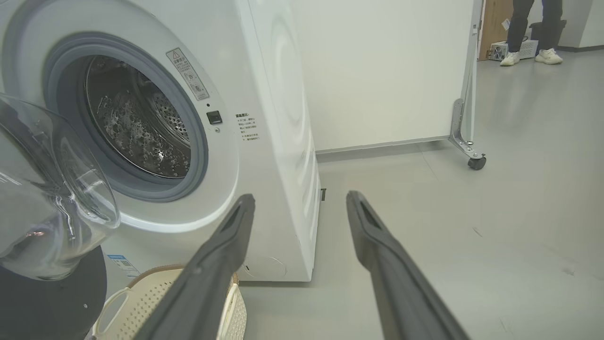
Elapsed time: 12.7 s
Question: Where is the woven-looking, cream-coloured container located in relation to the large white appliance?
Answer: It is on the floor next to the front of the appliance.

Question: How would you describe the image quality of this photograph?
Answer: Slightly hazy, with low contrast

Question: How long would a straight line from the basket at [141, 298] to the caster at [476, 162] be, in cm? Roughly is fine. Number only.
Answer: 113

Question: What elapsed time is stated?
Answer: 12.7 s

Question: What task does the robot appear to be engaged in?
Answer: The robot appears to be carrying out a laundry task at an open front-loading machine.

